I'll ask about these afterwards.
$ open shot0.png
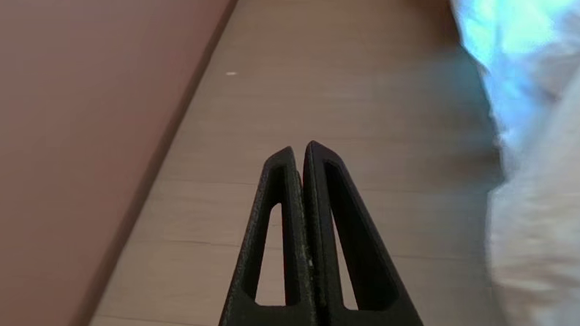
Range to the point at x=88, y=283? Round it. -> I'd say 0.9 m.
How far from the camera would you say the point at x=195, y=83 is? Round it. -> Depth: 1.5 m.
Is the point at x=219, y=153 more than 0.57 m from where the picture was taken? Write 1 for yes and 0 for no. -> 1
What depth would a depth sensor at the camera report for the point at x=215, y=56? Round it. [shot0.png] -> Close to 1.6 m.
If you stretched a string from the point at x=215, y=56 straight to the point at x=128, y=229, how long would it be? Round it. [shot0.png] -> Best guess: 0.8 m.
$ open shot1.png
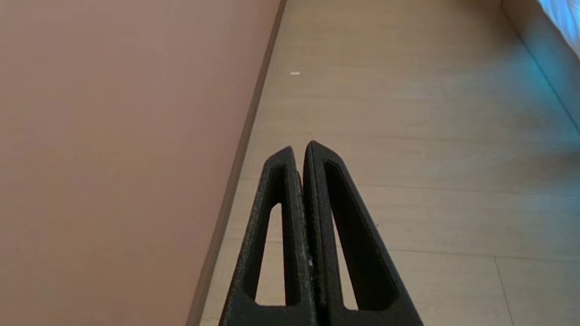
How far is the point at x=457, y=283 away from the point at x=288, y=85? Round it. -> My estimate is 0.8 m.
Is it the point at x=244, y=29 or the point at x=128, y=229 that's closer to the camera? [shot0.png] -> It's the point at x=128, y=229.
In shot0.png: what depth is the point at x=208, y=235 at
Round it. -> It's about 1.0 m away.
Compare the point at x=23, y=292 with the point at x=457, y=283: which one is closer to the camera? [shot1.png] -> The point at x=23, y=292.
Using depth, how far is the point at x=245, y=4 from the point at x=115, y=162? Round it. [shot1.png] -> About 0.8 m apart.
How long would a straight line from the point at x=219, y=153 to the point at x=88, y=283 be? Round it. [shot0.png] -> It comes to 0.5 m.
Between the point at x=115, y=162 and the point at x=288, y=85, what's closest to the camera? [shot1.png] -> The point at x=115, y=162 is in front.
